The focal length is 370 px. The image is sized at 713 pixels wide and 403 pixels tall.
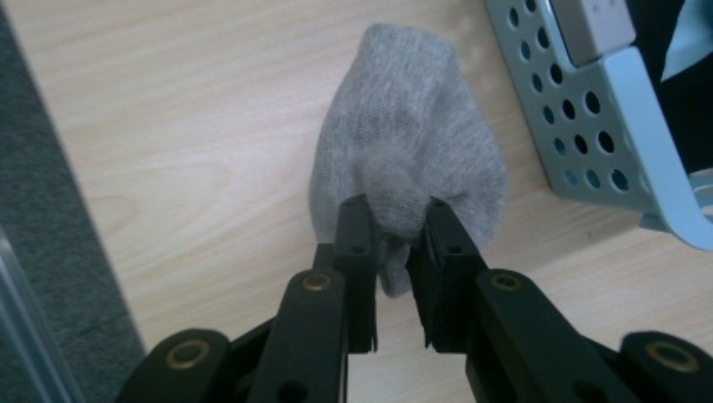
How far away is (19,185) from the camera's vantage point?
0.817 metres

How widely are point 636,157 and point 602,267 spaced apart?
11.2 cm

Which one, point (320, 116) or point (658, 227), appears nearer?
point (658, 227)

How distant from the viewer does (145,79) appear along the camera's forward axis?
0.174 m

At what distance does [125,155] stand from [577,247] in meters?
0.233

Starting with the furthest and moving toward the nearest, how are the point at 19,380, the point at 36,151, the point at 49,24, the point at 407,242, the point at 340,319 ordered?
the point at 19,380 → the point at 36,151 → the point at 49,24 → the point at 407,242 → the point at 340,319

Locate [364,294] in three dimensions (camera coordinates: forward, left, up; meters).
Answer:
(0.079, -0.002, -0.020)

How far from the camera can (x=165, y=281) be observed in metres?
0.182

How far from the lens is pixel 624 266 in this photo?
192 millimetres

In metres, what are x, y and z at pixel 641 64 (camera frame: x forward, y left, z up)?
(0.100, -0.079, 0.038)

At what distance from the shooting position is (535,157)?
0.185 m

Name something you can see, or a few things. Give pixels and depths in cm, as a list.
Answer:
- grey sock (407, 151): 10.7 cm

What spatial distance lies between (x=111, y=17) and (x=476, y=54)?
0.176m

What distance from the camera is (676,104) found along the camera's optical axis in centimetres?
17.3

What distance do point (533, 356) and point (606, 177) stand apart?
0.108 meters

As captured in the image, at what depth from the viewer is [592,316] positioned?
0.193 m

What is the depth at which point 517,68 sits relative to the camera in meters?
0.171

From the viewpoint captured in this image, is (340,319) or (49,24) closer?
(340,319)
